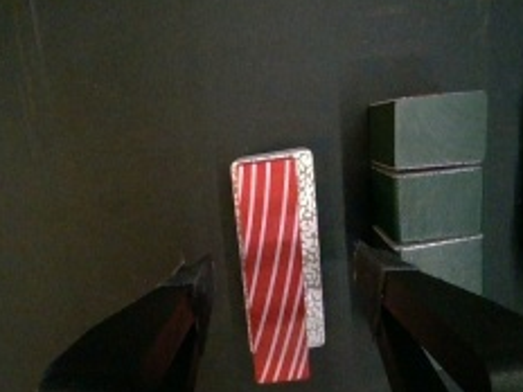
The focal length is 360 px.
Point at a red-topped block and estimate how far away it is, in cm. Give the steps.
Position in the image: (273, 266)
Endpoints: (242, 270), (318, 262)
Size in the image = sqrt((318 - 242)**2 + (270 - 262)**2) = 76 px
Physical size ~ 3.4 cm
Distance from the camera = focal length * physical size / size in the image = 360 * 3.4 / 76 = 16.1 cm
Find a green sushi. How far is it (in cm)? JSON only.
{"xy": [427, 163], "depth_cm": 14.0}
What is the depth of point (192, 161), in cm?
17.2
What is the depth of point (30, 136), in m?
0.169
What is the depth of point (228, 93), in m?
0.168
